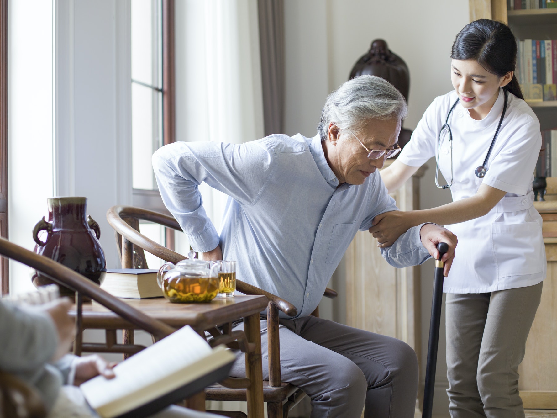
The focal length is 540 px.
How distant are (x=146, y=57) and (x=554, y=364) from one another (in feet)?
6.94

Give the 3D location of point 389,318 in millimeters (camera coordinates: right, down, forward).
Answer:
(497, 489, 2420)

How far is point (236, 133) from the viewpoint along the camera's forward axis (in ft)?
7.58

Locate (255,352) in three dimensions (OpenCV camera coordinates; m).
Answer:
(-0.05, 0.30, 1.12)

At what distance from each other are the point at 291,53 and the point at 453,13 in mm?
864

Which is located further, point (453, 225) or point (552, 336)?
point (552, 336)

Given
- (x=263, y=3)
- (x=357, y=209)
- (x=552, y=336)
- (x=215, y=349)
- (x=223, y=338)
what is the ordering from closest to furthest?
(x=215, y=349)
(x=223, y=338)
(x=357, y=209)
(x=552, y=336)
(x=263, y=3)

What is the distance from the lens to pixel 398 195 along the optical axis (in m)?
2.42

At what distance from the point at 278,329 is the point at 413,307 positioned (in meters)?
1.31

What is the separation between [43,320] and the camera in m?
0.63

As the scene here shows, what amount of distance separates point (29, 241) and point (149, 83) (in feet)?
3.02

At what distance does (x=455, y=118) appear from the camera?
1708 millimetres

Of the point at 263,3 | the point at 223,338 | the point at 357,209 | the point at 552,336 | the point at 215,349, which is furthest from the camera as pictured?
the point at 263,3

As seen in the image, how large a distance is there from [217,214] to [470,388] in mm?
1183

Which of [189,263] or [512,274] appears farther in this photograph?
[512,274]

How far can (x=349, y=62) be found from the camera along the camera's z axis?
2929 mm

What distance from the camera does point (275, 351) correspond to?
1228 mm

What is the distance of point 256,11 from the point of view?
8.40 ft

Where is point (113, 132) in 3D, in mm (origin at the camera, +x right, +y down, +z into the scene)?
(-548, -254, 1813)

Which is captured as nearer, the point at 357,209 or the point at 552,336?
the point at 357,209

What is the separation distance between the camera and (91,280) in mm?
1080

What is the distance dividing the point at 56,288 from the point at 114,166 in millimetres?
1132

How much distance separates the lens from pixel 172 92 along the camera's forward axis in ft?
7.82
